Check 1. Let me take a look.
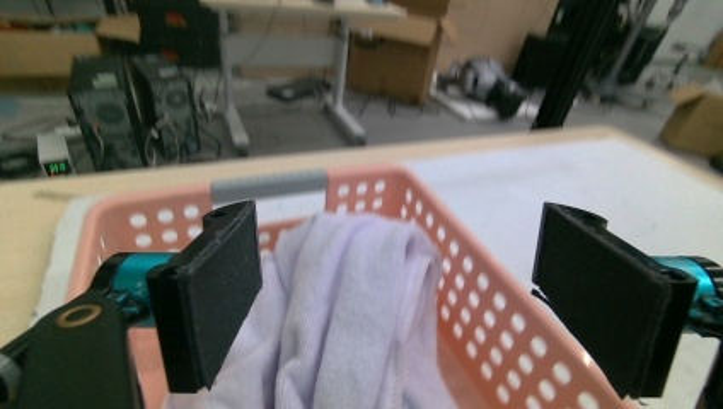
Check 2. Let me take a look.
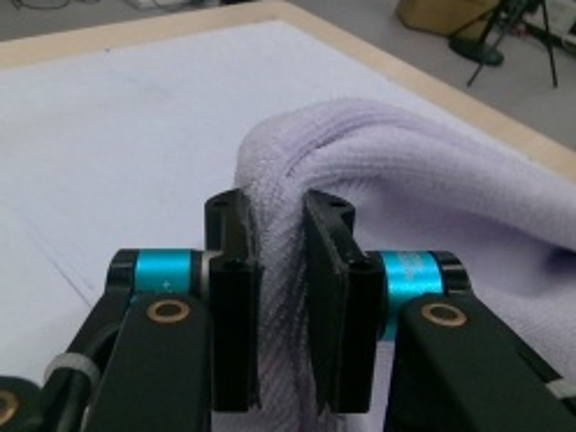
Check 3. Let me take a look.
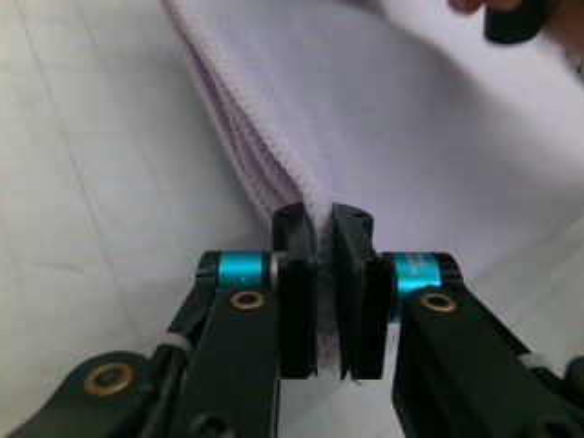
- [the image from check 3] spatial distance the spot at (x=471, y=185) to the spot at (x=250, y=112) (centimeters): 14.4
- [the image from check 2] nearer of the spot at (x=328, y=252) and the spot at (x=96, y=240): spot at (x=328, y=252)
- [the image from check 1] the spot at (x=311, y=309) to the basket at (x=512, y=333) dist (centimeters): 11.1
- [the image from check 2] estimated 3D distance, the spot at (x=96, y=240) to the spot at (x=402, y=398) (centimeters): 17.6
